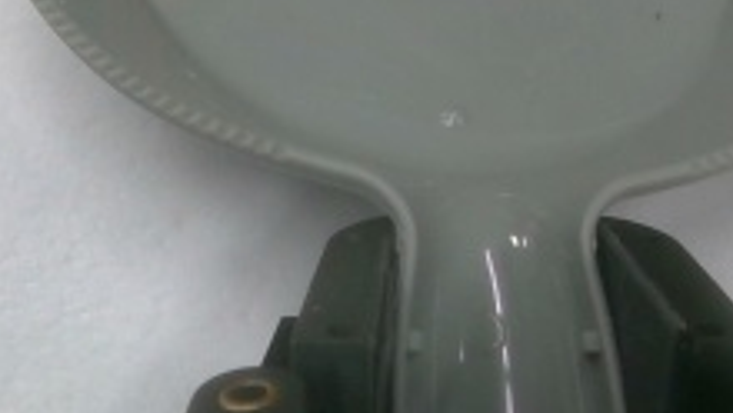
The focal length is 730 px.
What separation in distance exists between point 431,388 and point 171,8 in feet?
0.347

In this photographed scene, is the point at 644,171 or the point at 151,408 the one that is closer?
the point at 644,171

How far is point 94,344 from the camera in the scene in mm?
133

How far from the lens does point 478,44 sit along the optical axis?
0.152 meters

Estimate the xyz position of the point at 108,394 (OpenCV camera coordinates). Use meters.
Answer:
(-0.045, 0.033, 0.130)

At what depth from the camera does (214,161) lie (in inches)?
5.57

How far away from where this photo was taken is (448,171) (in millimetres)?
128

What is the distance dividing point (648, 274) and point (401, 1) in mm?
97

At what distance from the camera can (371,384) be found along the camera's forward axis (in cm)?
7.3

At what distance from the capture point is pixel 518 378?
3.16 inches

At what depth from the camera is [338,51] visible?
0.150 m

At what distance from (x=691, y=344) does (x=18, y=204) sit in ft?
0.402

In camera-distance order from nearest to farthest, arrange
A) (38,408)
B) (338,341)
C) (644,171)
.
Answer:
1. (338,341)
2. (644,171)
3. (38,408)

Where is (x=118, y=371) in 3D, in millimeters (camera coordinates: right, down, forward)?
(-44, 29, 131)

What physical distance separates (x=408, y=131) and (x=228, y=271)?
0.142ft

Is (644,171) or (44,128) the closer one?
(644,171)

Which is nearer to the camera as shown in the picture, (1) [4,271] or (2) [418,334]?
(2) [418,334]

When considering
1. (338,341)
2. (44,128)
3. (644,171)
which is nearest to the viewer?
(338,341)

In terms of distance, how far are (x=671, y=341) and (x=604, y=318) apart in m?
0.014

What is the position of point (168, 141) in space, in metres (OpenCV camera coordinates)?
(-0.038, -0.012, 0.145)

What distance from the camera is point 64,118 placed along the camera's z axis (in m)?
0.151

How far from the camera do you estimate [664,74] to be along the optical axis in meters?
0.150
